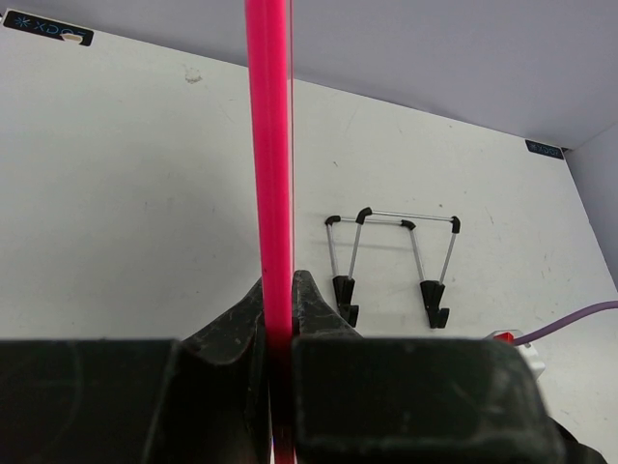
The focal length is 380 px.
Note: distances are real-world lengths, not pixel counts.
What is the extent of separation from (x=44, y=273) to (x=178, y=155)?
22.7cm

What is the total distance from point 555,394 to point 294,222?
490 mm

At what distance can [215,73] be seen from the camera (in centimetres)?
62.9

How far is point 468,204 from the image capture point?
698mm

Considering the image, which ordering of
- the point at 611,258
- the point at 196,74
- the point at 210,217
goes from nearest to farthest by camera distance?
the point at 210,217 < the point at 196,74 < the point at 611,258

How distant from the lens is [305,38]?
0.62m

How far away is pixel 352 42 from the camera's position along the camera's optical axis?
62.6 centimetres

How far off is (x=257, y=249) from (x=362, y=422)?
1.630 ft

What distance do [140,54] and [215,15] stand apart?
5.29 inches

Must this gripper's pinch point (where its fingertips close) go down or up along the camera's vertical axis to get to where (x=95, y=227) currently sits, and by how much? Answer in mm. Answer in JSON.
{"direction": "up", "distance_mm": 27}

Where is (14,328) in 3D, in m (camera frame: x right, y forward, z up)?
(-0.303, 0.395, -0.098)

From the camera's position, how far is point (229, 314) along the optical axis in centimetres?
9.7

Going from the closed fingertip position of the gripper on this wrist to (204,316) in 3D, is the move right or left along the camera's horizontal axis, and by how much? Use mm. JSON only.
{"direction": "left", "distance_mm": 114}

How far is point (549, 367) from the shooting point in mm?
605

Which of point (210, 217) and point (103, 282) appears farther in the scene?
point (210, 217)

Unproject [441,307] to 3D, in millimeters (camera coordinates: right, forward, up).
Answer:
(217, 586, -112)

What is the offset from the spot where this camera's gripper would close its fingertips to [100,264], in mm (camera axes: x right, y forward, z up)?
(-234, 299, -17)

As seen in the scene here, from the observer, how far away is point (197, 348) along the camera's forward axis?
0.07 metres

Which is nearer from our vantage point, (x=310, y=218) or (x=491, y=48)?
(x=310, y=218)

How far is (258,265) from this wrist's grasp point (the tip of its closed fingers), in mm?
369

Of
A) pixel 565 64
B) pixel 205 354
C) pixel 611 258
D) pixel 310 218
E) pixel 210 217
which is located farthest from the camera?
pixel 611 258

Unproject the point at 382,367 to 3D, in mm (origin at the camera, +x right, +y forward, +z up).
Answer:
(7, 33, -11)

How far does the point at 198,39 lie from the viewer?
614mm

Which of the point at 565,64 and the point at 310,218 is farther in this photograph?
the point at 565,64

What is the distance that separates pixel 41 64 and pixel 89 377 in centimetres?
66.1

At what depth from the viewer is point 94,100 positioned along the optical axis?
1.756 feet

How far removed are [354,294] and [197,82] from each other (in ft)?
1.37
